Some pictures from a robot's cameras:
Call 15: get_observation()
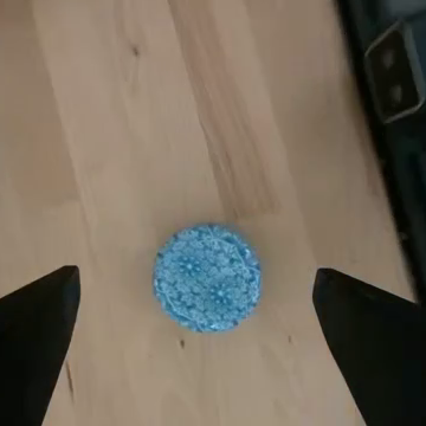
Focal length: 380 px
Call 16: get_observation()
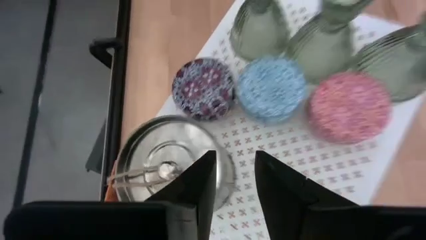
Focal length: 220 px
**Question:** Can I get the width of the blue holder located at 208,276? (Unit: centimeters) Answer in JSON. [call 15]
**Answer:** {"value_cm": 6.1}

